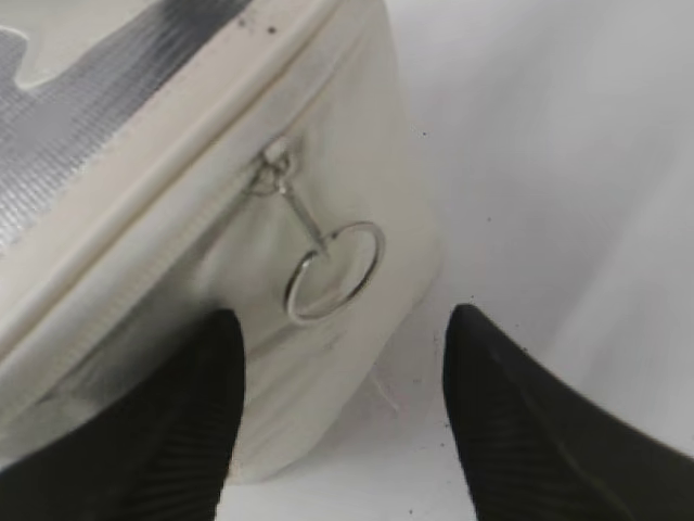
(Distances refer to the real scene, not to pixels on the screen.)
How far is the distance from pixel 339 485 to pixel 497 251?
0.342 ft

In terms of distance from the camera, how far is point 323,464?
0.194 meters

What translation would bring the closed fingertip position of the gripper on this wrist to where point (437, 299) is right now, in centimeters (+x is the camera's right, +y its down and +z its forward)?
(3.6, -0.3, 8.6)

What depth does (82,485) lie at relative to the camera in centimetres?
6.1

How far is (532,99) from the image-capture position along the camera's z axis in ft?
0.756

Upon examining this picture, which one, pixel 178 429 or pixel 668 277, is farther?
pixel 668 277

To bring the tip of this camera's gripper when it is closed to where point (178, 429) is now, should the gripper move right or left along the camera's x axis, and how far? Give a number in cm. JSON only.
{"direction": "left", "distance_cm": 2.4}

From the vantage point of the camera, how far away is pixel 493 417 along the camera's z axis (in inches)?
3.48

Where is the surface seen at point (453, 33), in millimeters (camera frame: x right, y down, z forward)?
(50, -100, 257)

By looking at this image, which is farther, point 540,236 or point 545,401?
point 540,236

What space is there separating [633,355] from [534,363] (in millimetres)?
110

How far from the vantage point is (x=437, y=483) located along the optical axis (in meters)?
0.181

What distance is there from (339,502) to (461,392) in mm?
103

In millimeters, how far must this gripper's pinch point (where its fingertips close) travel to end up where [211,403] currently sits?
34

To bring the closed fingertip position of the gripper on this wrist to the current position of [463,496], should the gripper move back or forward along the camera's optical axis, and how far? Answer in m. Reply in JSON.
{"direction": "forward", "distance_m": 0.057}

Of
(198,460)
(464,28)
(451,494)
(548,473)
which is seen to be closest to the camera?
(548,473)

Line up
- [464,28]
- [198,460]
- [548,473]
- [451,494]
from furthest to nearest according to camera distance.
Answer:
1. [464,28]
2. [451,494]
3. [198,460]
4. [548,473]

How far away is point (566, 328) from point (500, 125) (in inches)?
3.58

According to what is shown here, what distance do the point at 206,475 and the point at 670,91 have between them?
21.8 centimetres

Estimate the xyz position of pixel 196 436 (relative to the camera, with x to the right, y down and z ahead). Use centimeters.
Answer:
(-2.5, 3.3, 8.9)

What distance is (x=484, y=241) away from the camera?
8.31 inches

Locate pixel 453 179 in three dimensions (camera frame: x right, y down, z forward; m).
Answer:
(0.044, -0.026, 0.226)

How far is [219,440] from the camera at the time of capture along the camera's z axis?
10.2 centimetres

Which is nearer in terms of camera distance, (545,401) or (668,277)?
(545,401)

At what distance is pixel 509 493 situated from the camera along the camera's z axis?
3.20 inches

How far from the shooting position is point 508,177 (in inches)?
8.63
